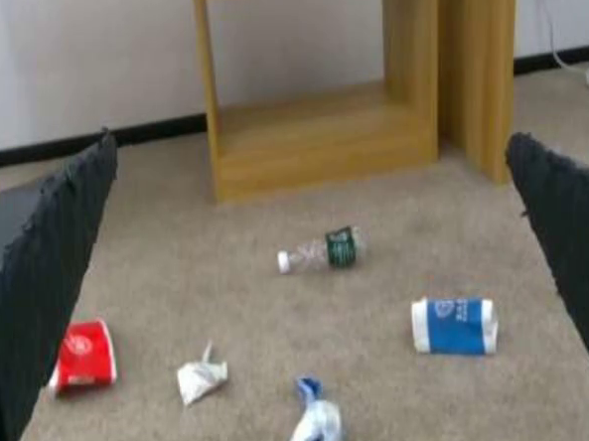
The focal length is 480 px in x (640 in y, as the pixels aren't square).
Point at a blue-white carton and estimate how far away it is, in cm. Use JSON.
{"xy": [453, 326], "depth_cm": 70.3}
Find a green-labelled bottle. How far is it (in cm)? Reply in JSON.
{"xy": [324, 249], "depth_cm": 91.1}
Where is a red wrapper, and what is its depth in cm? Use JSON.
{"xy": [84, 355], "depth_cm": 75.2}
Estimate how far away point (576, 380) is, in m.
0.647
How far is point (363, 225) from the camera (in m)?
1.031
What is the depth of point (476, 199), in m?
1.057
